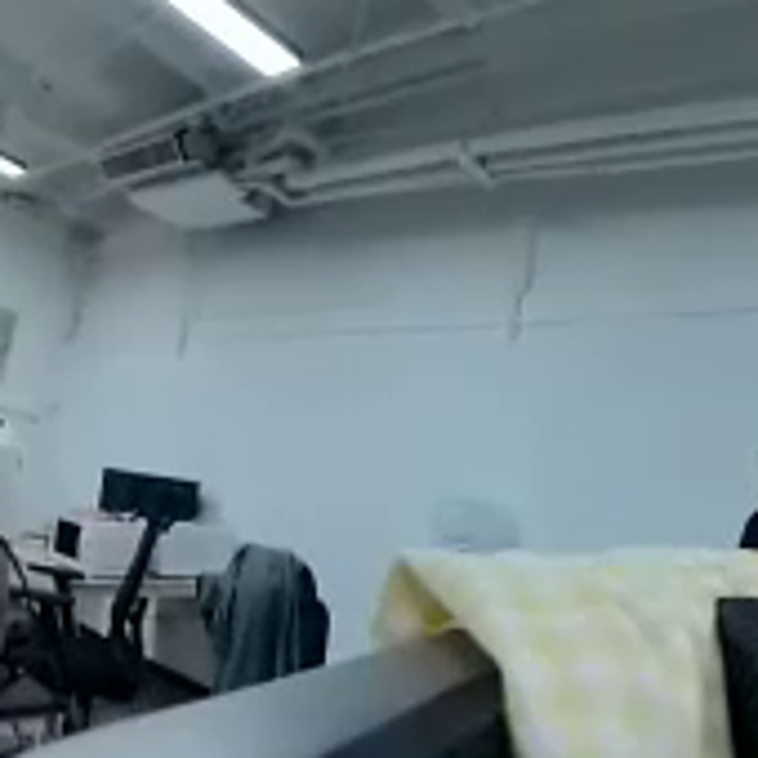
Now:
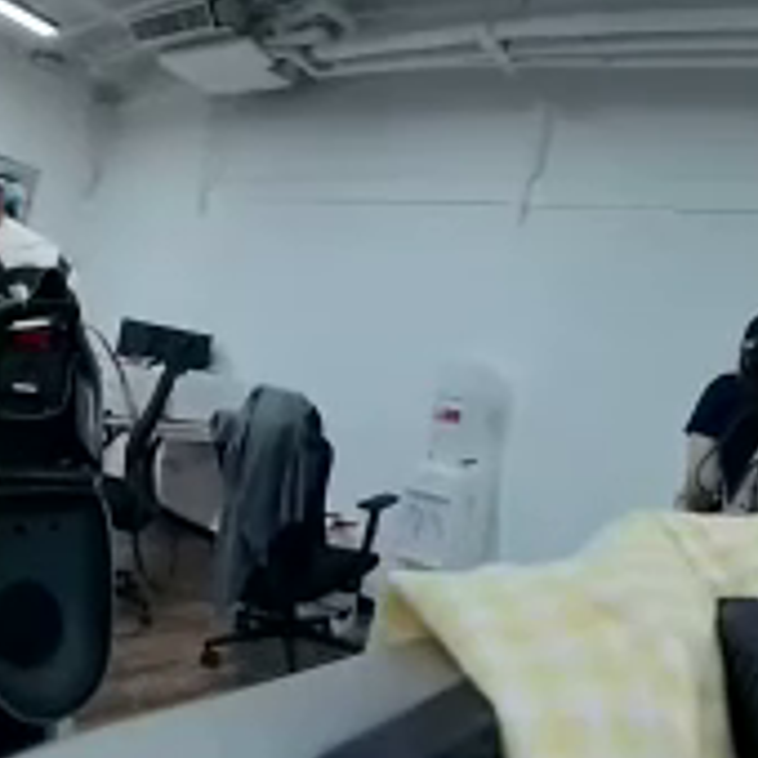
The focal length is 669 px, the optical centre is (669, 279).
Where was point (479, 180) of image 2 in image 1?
[466, 302]
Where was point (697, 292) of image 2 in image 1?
[705, 402]
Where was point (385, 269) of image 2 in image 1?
[375, 403]
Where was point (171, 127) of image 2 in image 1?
[148, 265]
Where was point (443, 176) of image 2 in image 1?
[428, 300]
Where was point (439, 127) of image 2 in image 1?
[420, 249]
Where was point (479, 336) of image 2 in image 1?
[479, 468]
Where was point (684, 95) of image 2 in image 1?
[671, 196]
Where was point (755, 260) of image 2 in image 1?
out of view
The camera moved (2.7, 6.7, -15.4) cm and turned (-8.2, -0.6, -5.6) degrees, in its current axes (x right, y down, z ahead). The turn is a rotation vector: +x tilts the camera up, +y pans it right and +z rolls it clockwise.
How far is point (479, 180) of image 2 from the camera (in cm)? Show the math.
Same point in image 1: (466, 302)
Lens distortion: small
Without the rotation = (466, 302) rotated by (8.2, 0.6, 5.6) degrees = (476, 186)
Shift in y = 186 - 180 = 6 px, too small to triangulate
Depth by eye ≈ 321.9 cm
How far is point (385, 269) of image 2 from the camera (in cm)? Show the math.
Same point in image 1: (375, 403)
Lens distortion: too large to triangulate
Depth by eye ≈ 325.3 cm
